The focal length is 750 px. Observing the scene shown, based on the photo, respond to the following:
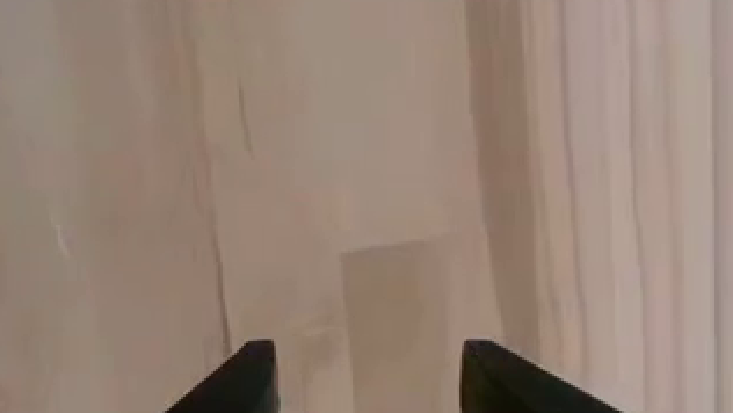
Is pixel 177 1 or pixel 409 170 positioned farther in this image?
pixel 409 170

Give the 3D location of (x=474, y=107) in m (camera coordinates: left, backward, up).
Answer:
(-0.041, -0.300, 0.038)

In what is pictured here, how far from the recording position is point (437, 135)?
0.956 ft

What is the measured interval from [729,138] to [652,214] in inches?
2.46

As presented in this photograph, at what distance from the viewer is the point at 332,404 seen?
274 millimetres

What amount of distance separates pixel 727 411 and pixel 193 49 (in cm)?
31.5

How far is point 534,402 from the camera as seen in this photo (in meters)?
0.084

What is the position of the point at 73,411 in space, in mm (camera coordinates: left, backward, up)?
(93, -228, -65)

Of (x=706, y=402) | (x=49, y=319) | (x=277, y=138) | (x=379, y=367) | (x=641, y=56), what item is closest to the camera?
(x=49, y=319)

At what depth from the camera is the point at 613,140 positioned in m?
0.338

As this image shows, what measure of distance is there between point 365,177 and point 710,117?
0.623ft

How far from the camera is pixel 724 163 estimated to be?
14.80 inches

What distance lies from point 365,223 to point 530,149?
8.2cm

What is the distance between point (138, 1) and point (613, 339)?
0.245 m

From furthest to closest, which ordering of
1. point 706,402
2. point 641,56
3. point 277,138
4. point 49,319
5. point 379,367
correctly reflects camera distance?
point 706,402 → point 641,56 → point 379,367 → point 277,138 → point 49,319

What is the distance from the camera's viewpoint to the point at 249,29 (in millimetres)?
253

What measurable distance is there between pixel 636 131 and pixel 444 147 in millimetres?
104

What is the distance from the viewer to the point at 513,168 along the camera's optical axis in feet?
1.020

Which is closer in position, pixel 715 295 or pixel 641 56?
pixel 641 56

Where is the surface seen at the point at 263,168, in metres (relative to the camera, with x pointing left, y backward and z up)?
(0.036, -0.257, 0.013)

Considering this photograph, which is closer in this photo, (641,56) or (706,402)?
(641,56)

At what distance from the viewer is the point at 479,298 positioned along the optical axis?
11.99 inches

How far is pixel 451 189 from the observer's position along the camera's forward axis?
29.6 cm
